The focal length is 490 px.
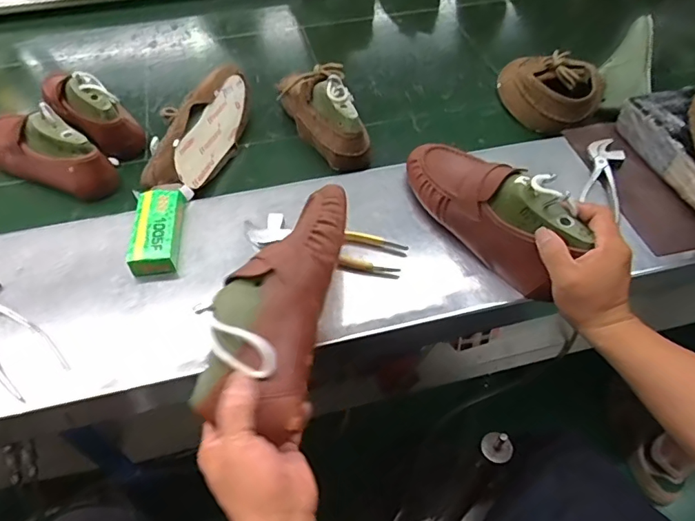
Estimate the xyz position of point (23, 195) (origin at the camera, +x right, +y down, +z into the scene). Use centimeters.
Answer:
(-46.5, -9.4, 70.7)

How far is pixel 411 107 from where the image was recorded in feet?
2.746

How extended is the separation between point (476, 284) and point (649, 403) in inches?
7.88

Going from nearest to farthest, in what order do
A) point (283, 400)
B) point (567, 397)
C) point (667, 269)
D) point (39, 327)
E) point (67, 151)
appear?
point (283, 400) < point (39, 327) < point (667, 269) < point (67, 151) < point (567, 397)

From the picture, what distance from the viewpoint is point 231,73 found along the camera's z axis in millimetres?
769

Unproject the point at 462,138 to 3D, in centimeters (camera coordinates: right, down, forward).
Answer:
(18.5, -19.6, 78.7)

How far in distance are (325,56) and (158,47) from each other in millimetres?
420

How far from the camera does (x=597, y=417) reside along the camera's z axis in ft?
3.550

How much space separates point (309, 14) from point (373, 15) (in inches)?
6.20

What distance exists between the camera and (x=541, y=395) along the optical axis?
109.2 cm

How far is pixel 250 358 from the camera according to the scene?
0.396 meters

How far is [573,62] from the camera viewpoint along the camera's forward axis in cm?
77.4

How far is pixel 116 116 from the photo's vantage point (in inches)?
27.90

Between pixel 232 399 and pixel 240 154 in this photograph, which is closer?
pixel 232 399

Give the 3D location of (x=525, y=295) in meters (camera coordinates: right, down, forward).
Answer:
(0.195, 0.038, 0.539)

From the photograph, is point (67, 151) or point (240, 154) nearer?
point (67, 151)

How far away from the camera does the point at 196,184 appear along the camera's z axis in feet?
2.248

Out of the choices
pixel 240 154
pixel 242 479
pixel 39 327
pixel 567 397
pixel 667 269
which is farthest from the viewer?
pixel 567 397

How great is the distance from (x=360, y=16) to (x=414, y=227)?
82.9 cm

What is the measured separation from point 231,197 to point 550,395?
0.834m

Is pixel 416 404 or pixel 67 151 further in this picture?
pixel 416 404

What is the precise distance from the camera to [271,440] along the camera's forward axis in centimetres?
38.5

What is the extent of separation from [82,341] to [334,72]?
1.619 feet
